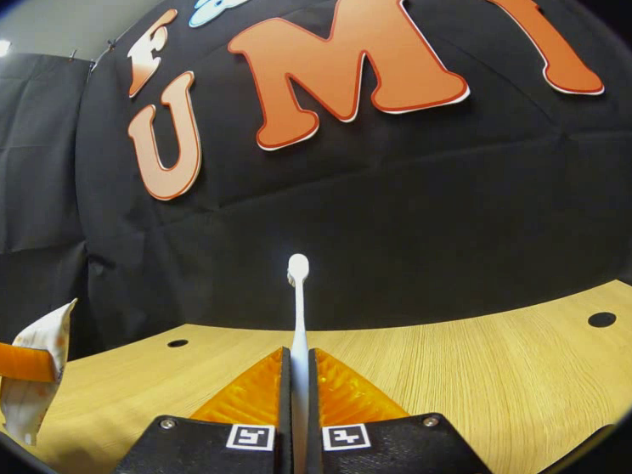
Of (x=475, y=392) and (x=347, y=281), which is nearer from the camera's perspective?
(x=475, y=392)

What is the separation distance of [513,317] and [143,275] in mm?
770

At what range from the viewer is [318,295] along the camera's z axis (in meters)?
0.487

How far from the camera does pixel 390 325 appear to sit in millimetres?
453

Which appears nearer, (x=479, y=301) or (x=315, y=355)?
(x=315, y=355)

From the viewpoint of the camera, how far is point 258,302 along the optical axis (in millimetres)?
546

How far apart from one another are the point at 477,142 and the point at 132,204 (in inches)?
28.66

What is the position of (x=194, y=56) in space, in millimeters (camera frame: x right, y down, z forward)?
(-255, -449, 423)

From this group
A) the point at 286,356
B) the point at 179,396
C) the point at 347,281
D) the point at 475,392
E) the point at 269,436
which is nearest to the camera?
the point at 269,436

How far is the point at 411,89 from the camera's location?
0.320 m

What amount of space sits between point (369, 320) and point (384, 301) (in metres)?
0.056

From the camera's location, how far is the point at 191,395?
0.303 m

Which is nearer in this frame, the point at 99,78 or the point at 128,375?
the point at 128,375

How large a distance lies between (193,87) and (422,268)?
0.587 m

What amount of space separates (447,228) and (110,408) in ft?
1.952

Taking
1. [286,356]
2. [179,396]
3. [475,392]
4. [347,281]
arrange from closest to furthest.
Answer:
[286,356], [475,392], [179,396], [347,281]

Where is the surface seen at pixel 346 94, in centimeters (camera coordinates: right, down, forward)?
(4.9, -24.1, 35.6)

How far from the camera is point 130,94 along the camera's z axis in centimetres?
52.3

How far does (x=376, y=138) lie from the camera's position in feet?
1.208

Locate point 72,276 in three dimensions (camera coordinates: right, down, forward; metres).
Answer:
(-0.604, 0.114, 0.471)

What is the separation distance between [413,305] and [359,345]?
117 mm

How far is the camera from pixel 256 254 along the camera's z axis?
51.1 centimetres

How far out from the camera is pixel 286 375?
0.114m
